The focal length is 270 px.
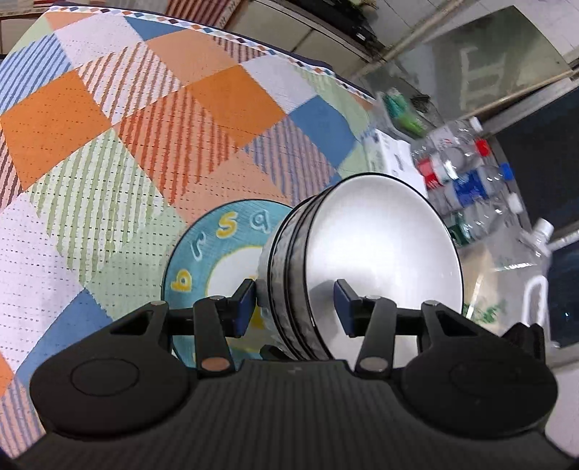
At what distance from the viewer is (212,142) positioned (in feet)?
1.010

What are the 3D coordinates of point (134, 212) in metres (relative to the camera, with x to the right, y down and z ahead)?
(-0.156, -0.009, 0.230)

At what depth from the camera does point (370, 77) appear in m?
1.108

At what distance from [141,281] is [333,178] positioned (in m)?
0.308

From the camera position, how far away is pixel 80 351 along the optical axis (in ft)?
0.167

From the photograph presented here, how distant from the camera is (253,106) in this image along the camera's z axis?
0.365 m

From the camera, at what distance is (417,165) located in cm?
48.7

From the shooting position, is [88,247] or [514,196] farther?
[514,196]

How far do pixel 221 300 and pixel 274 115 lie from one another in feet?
1.121

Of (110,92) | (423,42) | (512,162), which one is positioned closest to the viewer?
(110,92)

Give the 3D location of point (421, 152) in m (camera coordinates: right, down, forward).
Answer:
(0.261, -0.144, 0.494)

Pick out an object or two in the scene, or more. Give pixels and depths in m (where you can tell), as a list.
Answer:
- white handle [529,288]
- white carton [394,159]: 0.448 m

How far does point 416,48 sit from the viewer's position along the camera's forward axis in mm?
902

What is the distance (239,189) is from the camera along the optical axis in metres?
0.309

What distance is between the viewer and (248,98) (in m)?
0.366

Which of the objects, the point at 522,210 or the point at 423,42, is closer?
the point at 522,210

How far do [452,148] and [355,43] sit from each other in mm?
1016

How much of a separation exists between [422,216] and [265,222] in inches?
6.11
